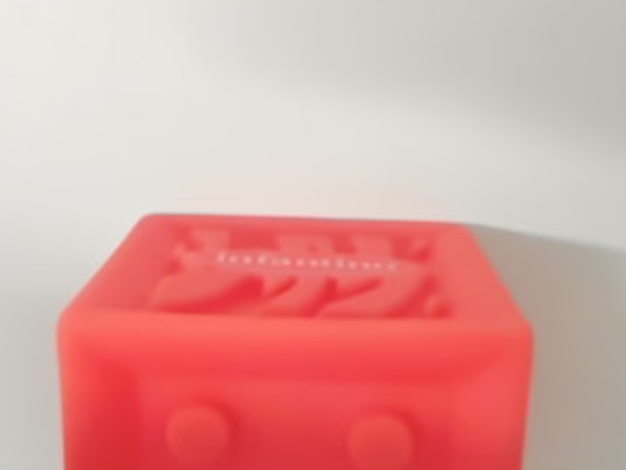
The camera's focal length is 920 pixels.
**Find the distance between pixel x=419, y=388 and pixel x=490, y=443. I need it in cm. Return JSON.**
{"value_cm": 1.1}

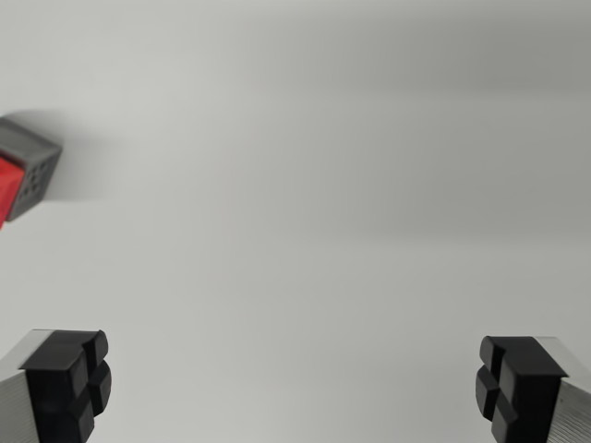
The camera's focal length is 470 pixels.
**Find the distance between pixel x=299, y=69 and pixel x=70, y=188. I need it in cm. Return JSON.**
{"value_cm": 22.0}

